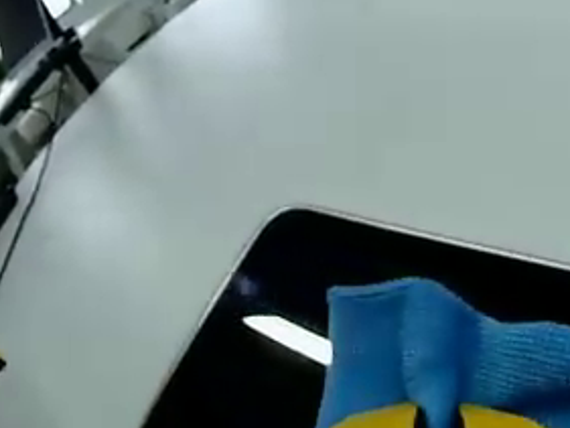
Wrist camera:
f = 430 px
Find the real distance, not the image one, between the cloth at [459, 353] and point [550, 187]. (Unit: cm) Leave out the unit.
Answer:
9.4
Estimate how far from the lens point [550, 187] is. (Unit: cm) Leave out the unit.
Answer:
15.4
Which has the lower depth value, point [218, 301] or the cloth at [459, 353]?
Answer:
cloth at [459, 353]
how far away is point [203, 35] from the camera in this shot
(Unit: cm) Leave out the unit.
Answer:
54.3
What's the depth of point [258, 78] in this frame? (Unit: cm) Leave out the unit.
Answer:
35.5
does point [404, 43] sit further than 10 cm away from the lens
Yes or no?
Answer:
yes
